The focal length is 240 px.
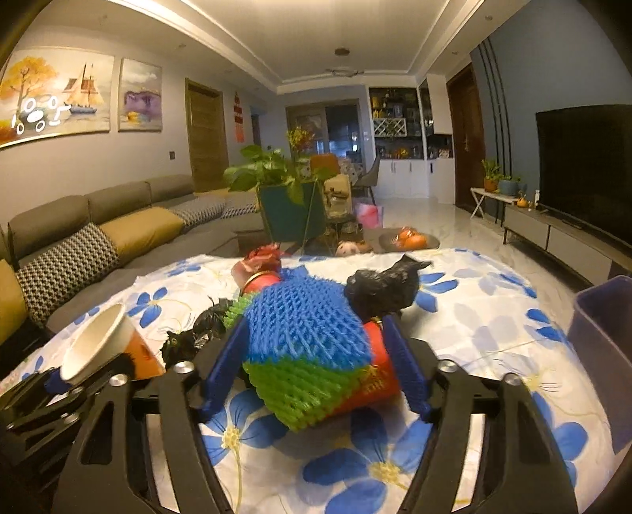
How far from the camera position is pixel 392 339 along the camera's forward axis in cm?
9.8

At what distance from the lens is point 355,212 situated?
218.7 centimetres

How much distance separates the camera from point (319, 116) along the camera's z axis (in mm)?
4421

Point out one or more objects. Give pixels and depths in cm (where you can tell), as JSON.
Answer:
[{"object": "red can", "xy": [375, 375], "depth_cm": 13.0}, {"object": "black crumpled bag", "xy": [383, 288], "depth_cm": 20.3}, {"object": "dark blue bin", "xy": [604, 356]}, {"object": "foam net", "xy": [312, 348]}, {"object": "cup", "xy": [106, 344]}]

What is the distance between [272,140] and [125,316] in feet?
17.421

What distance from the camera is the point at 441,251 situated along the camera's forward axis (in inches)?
15.66

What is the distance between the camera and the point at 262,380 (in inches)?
4.95

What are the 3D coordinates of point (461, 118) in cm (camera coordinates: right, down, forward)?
(236.6, -229.2, 293.7)

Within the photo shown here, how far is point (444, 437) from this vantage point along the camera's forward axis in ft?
0.139

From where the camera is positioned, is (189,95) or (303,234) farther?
(189,95)

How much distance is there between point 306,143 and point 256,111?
1.643 m

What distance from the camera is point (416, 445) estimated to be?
120mm

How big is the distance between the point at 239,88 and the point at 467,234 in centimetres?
411.8

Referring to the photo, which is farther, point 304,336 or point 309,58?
point 309,58

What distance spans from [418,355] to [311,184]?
0.540 metres

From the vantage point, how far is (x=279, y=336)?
0.129 metres

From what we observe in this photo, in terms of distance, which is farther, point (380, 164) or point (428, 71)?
point (380, 164)

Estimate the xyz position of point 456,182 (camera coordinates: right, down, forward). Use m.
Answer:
(2.504, -1.382, 3.675)
